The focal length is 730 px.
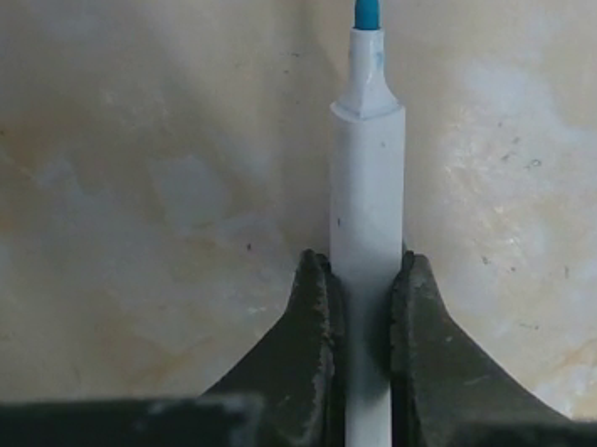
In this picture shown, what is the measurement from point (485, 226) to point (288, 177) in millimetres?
42

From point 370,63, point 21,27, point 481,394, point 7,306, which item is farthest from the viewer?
point 7,306

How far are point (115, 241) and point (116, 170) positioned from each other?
15 millimetres

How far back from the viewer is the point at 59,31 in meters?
0.136

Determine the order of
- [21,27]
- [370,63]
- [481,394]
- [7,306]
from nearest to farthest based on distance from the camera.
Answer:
[481,394] < [370,63] < [21,27] < [7,306]

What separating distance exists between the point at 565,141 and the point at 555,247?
23 millimetres

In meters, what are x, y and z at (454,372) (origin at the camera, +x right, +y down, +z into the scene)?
(0.019, 0.018, 0.086)

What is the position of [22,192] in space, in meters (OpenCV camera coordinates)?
(-0.054, -0.006, 0.150)

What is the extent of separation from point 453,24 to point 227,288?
0.234ft

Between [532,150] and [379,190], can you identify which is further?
[532,150]

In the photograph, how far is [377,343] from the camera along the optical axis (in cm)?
13.1

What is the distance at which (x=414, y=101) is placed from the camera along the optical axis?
138mm

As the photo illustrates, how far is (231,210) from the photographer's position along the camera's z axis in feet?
0.491

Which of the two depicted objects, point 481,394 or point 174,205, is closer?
point 481,394

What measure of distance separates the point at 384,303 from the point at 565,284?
0.049 m

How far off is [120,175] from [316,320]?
0.199 ft

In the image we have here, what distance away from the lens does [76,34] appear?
136 millimetres

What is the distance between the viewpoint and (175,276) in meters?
0.156

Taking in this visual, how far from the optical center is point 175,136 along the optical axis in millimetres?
144

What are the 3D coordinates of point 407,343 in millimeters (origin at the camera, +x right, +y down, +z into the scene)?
(15, 16, 96)

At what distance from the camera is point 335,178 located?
4.77 inches

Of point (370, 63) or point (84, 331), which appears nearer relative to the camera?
point (370, 63)

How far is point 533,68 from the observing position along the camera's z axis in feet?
0.440
